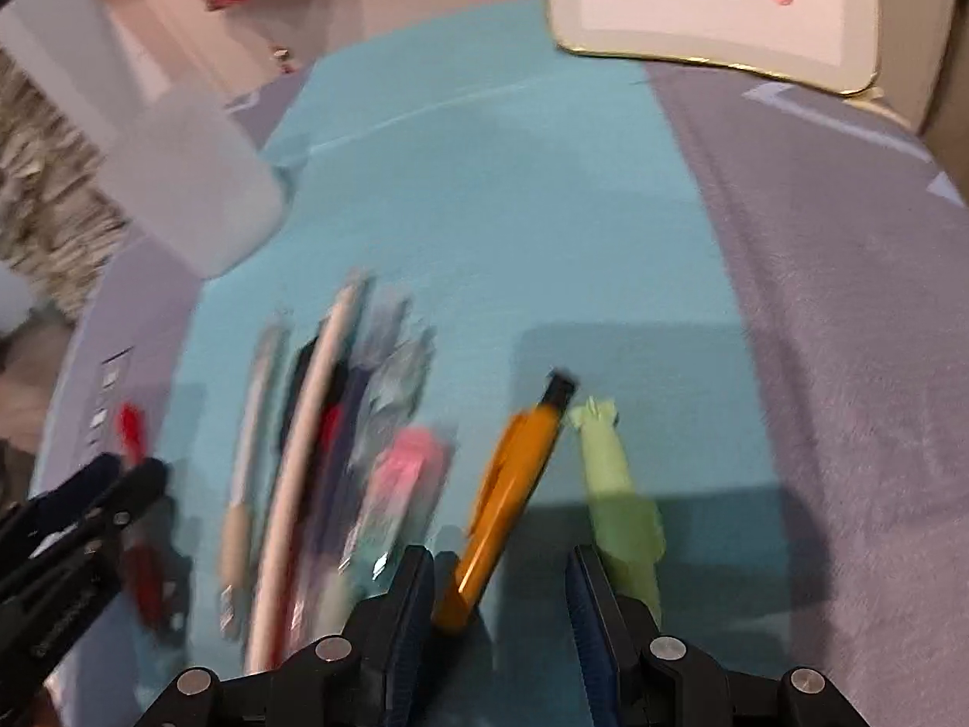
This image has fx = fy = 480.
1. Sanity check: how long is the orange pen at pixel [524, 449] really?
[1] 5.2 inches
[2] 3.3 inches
2
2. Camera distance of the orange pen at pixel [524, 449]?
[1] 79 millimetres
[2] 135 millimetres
2
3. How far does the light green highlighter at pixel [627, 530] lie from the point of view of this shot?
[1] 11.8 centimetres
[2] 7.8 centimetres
1
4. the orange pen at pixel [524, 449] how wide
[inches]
0.5 inches
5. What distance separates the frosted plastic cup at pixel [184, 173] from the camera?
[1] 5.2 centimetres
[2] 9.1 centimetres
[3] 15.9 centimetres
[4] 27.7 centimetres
3
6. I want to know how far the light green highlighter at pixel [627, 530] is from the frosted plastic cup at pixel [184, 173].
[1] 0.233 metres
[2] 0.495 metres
1
